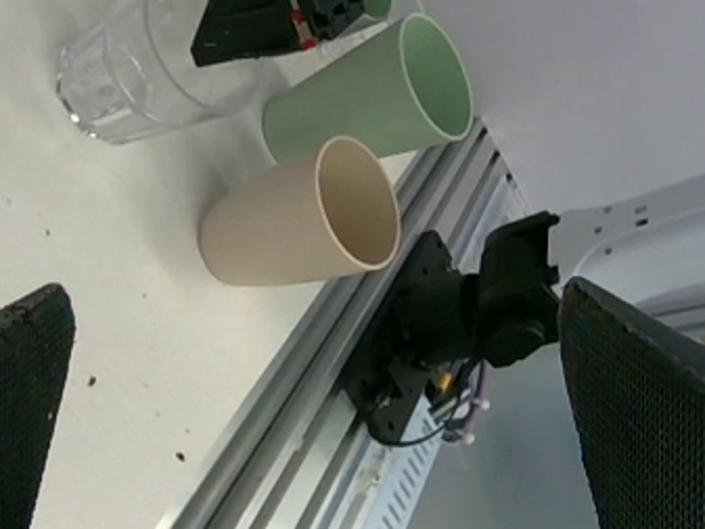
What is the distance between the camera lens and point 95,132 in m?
0.447

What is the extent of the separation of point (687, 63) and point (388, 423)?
0.455 m

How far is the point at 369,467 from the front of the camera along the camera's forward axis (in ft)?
1.926

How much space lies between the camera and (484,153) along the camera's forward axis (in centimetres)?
86.6

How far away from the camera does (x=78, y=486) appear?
0.400 metres

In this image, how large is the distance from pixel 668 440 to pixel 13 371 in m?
0.091

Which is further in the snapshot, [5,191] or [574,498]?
[574,498]

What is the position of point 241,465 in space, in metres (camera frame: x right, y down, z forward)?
(-0.066, 0.118, 0.493)

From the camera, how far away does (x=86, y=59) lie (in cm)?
42.3

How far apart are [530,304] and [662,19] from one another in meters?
0.367

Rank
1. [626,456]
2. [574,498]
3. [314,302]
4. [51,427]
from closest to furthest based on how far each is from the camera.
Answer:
[626,456] < [51,427] < [314,302] < [574,498]

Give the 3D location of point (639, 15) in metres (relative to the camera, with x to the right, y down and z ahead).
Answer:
(0.269, -0.234, 0.762)

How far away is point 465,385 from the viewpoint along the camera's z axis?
2.268 feet

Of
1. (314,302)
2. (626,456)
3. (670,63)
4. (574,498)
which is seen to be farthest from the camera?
(574,498)

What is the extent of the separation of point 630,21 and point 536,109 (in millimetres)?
132

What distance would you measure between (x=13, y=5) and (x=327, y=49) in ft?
0.946

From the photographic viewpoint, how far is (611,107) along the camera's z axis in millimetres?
826

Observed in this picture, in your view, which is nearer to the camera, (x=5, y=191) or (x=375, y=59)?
(x=5, y=191)

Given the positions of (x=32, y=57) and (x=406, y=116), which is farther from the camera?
(x=406, y=116)

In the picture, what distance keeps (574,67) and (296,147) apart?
380mm

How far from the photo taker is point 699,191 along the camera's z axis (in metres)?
0.505

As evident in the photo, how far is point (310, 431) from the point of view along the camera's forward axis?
54.8cm

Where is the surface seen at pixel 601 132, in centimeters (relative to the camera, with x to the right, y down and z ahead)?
(25.6, -13.7, 84.7)
